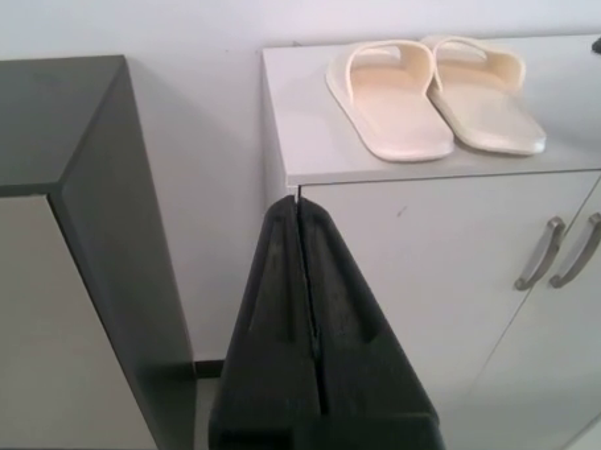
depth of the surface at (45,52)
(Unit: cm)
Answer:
60.1 centimetres
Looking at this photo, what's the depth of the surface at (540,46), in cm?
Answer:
61.4 centimetres
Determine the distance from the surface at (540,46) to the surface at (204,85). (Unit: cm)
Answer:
47.7 centimetres
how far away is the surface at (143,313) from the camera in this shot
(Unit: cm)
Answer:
60.5 centimetres
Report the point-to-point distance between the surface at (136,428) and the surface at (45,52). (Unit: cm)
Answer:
57.2 centimetres
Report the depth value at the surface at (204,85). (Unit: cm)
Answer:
66.0 centimetres
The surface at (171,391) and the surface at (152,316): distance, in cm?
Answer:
18.4 centimetres
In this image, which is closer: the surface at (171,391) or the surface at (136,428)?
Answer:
the surface at (136,428)
